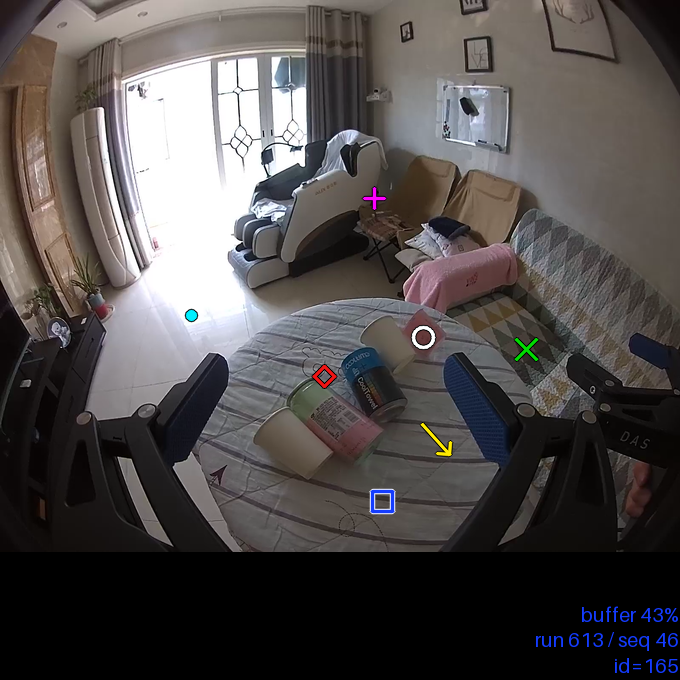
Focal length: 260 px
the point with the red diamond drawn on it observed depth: 43.4 cm.
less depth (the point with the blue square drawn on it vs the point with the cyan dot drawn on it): The point with the blue square drawn on it.
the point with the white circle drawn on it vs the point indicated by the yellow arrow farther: The point with the white circle drawn on it.
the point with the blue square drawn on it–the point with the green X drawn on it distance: 96.8 cm.
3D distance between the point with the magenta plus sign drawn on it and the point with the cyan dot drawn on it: 178.3 cm.
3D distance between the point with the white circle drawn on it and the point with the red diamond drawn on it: 18.9 cm.
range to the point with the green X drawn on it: 85.6 cm.
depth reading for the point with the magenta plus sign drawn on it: 224.2 cm.
